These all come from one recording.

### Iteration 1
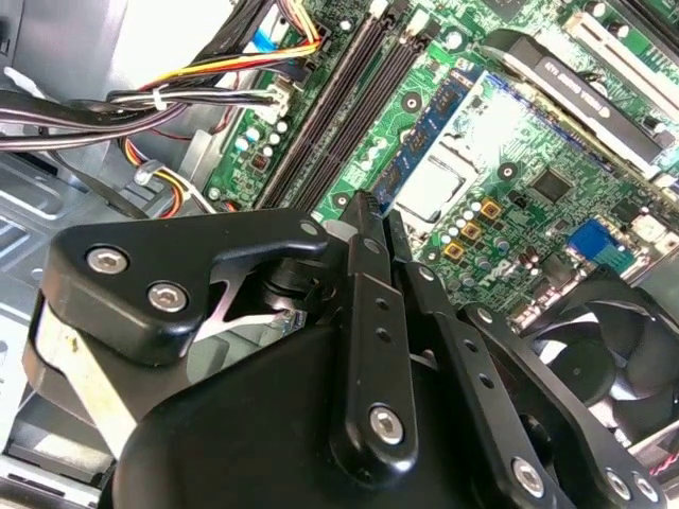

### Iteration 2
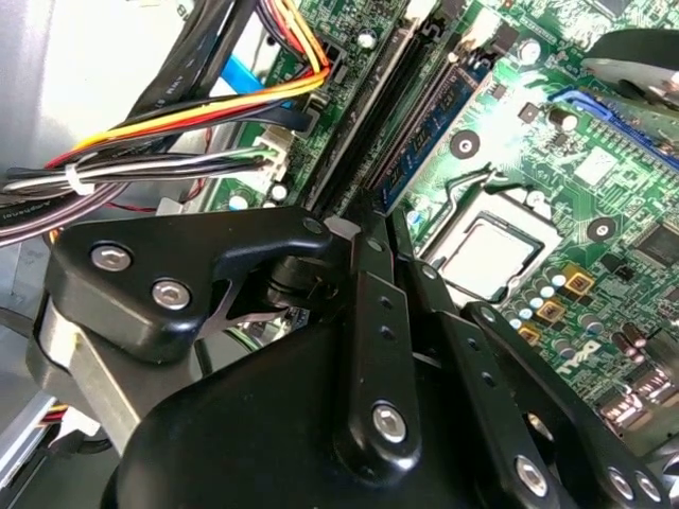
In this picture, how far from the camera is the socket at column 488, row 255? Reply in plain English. Roughly 18.7 cm.
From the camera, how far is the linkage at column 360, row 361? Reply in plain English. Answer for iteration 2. Approximately 7.5 cm.
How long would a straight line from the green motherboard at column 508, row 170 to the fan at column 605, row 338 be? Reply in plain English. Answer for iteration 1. Roughly 11.1 cm in a straight line.
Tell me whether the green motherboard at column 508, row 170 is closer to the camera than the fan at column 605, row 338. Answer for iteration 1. No
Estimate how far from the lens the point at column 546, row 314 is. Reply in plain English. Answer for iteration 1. 25.5 cm, roughly.
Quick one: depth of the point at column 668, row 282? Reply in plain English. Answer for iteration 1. 23.2 cm.
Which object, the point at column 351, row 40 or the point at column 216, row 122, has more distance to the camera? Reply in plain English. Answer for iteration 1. My answer is the point at column 216, row 122.
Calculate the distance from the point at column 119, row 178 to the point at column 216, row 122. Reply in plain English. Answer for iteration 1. Somewhere around 6.9 cm.
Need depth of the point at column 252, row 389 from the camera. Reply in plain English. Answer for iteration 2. Estimated at 6.8 cm.
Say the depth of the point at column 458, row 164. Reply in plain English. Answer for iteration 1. Roughly 25.6 cm.
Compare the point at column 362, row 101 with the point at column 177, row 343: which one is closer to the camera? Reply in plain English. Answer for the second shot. I'd say the point at column 177, row 343.
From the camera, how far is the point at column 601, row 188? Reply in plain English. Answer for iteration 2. That's 17.5 cm.
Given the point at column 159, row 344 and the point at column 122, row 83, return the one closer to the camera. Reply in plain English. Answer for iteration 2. It's the point at column 159, row 344.
